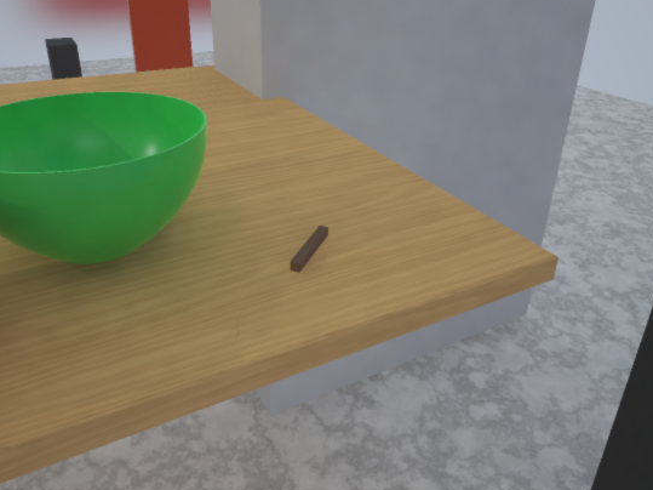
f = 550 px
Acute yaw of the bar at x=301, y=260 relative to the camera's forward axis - 20°
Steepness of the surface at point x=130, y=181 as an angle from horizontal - 85°
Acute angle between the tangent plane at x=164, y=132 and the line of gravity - 17°
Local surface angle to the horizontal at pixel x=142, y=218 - 63°
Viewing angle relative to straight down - 59°
